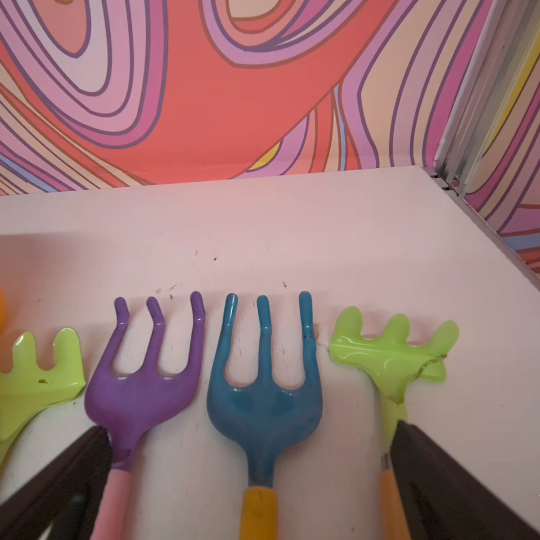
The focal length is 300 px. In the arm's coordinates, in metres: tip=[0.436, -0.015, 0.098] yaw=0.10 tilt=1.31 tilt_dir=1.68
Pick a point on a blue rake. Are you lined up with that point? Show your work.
Blue rake: at (263, 407)
Where the gripper would land if lowered vertically: (261, 508)
Gap right in the picture ≈ 0.001 m
Gap up in the picture ≈ 0.048 m
Picture right, in the arm's axes = (cos(yaw), sin(yaw)) = (cos(0.10), sin(0.10)) = (0.995, 0.100)
Picture up, in the arm's axes = (-sin(yaw), cos(yaw)) = (-0.100, 0.995)
Move = gap right × picture right + gap up × picture up = 0.001 × (0.995, 0.100) + 0.048 × (-0.100, 0.995) = (-0.004, 0.048) m
Goal = tip + move = (0.436, -0.015) + (-0.004, 0.048) = (0.432, 0.033) m
Distance to move = √((-0.004)² + 0.048²) = 0.048 m
Lined up (within 0.02 m)? 0.048 ≥ 0.02, so no
